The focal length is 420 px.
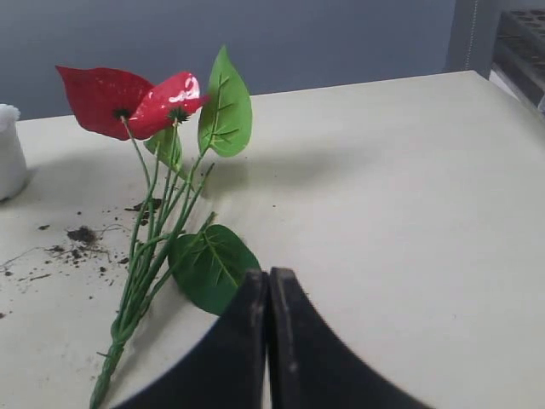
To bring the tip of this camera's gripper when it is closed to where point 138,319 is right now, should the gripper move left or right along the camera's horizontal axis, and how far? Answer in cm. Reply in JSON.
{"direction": "left", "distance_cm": 9.8}

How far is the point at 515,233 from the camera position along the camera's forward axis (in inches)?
14.90

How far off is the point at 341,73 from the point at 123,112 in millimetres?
494

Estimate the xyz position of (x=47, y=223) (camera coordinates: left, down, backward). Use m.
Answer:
(0.236, 0.039, -0.446)

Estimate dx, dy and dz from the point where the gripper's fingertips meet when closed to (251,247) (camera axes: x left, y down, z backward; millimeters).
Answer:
(18, 25, -271)

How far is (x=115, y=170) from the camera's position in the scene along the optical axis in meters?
0.521

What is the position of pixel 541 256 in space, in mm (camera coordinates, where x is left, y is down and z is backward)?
(-226, 58, -355)

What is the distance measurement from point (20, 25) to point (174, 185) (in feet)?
1.686

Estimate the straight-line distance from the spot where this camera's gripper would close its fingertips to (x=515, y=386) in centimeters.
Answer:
23.4

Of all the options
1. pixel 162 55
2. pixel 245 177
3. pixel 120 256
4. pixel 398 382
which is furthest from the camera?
pixel 162 55

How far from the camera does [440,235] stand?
1.256 feet

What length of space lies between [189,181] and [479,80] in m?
0.483

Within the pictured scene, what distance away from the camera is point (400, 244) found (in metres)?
0.378

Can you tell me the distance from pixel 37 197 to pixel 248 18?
0.472 m

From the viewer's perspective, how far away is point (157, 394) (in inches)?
2.41

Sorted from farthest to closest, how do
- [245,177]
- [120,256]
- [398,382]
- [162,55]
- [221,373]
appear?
[162,55] > [245,177] > [120,256] > [398,382] > [221,373]

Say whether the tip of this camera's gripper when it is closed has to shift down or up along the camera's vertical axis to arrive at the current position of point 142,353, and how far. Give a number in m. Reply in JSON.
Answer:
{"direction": "down", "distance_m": 0.089}

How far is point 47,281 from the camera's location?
376 millimetres

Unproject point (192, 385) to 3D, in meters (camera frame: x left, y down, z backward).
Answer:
(0.012, 0.030, -0.064)

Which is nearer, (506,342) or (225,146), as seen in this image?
(506,342)

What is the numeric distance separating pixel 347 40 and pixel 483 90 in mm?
275

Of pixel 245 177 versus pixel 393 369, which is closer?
pixel 393 369

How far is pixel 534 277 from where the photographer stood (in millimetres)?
337

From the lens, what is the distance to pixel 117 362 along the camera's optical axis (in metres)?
0.303

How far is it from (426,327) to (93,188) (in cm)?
38.4

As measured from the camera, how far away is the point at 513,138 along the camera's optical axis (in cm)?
50.6

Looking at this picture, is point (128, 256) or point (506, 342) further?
point (128, 256)
